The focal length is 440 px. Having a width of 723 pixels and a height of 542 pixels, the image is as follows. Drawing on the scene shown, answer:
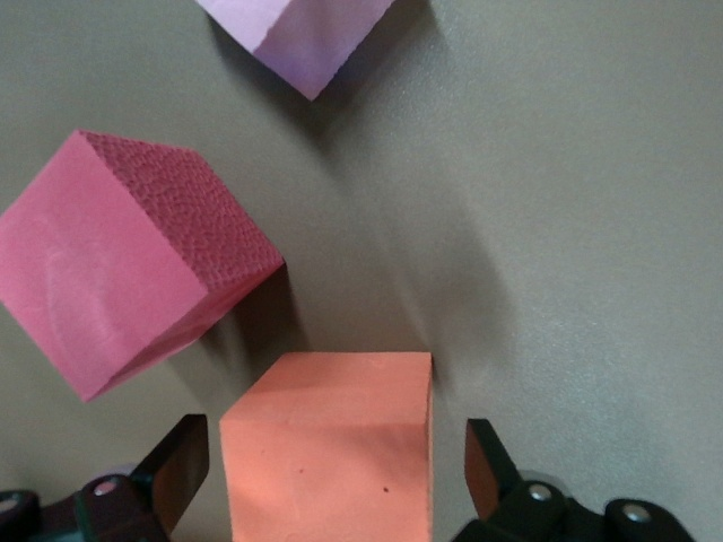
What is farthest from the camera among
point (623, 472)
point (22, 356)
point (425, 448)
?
point (22, 356)

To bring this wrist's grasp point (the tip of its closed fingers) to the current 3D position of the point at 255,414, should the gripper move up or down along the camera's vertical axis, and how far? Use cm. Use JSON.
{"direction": "up", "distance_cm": 2.1}

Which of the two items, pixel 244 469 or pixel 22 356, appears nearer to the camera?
pixel 244 469

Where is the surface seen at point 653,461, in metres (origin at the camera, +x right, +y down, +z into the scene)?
(0.112, 0.072, 0.169)

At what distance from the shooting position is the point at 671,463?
168 mm

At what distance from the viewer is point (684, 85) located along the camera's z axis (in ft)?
0.479

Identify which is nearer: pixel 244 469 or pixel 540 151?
pixel 244 469

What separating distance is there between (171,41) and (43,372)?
0.545 ft

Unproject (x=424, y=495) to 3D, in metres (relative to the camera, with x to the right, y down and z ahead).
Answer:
(0.017, 0.062, 0.123)

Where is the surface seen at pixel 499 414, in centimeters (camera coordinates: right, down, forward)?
(5.4, 5.6, 17.6)

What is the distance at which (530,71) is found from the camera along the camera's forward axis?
153 mm

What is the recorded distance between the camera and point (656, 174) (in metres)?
0.152

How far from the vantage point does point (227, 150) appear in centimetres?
17.7

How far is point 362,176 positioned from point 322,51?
0.152 ft

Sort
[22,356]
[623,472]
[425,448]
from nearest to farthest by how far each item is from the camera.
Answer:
[425,448] → [623,472] → [22,356]

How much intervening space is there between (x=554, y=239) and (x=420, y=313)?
0.057m

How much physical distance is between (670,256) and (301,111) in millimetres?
146

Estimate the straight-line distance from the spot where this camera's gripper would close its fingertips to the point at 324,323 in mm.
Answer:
47

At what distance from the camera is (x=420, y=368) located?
0.527 ft

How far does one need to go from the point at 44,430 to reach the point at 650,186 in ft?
0.952

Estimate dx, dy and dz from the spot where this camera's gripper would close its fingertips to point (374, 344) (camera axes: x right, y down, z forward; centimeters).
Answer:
(1.4, -3.4, 1.6)

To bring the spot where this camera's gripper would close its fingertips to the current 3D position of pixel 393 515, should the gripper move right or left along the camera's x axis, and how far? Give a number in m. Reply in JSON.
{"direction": "right", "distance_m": 0.019}

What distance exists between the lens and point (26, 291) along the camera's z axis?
13.2cm

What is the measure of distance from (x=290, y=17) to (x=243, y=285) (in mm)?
86

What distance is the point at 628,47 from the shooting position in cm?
14.7

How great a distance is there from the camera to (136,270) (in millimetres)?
125
